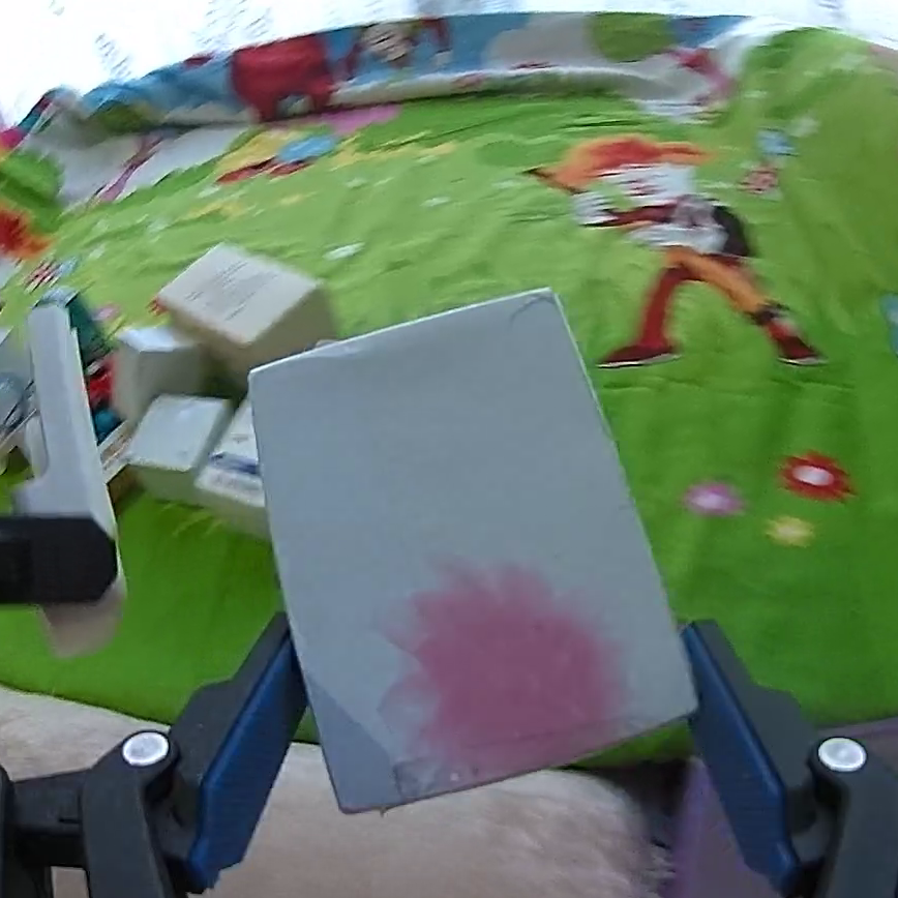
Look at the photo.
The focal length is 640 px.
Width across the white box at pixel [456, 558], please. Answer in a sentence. Side to side, the width of the white box at pixel [456, 558] is about 2.5 inches.
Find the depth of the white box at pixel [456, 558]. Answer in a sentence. Seen from the camera, the white box at pixel [456, 558] lies at a depth of 4.3 inches.
